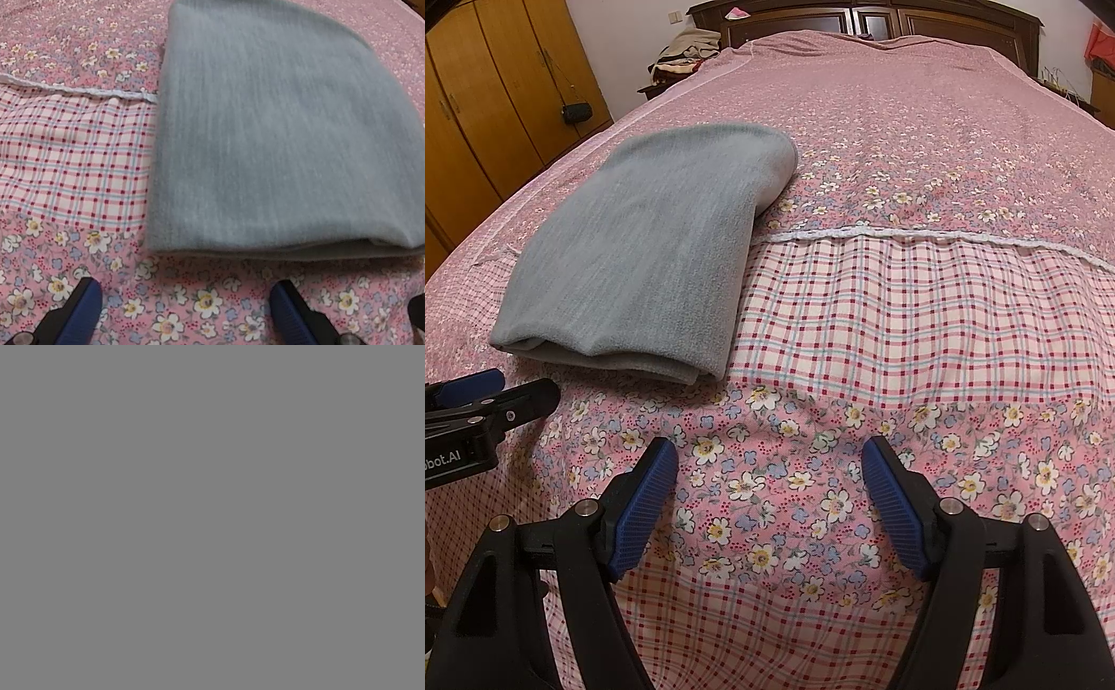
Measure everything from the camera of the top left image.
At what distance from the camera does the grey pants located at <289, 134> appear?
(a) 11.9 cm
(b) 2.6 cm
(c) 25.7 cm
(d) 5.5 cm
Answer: a
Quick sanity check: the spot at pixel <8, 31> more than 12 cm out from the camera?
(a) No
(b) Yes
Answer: b
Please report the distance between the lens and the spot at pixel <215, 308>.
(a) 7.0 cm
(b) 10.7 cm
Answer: b
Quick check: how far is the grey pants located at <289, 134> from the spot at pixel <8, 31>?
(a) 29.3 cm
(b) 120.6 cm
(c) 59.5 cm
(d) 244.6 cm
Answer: a
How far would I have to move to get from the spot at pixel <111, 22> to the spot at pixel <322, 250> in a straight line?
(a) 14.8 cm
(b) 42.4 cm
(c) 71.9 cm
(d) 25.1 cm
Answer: d
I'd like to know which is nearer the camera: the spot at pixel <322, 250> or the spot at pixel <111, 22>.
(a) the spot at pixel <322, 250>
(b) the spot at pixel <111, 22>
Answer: a
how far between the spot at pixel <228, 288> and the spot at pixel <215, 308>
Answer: 1.0 cm
